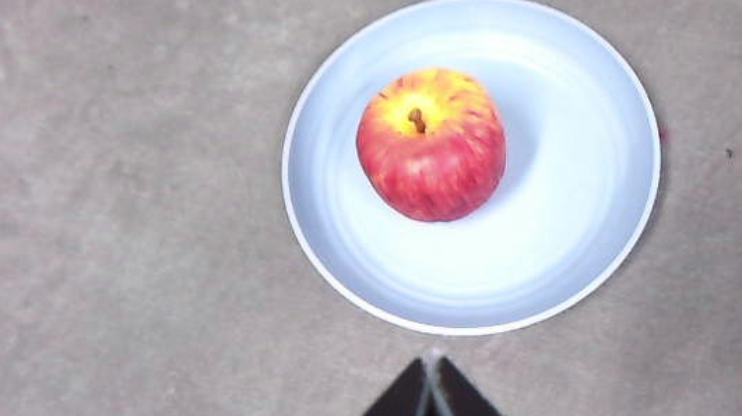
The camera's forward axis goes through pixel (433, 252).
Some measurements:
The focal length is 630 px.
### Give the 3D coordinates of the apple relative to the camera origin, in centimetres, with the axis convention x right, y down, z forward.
(-0.2, -5.6, 29.0)

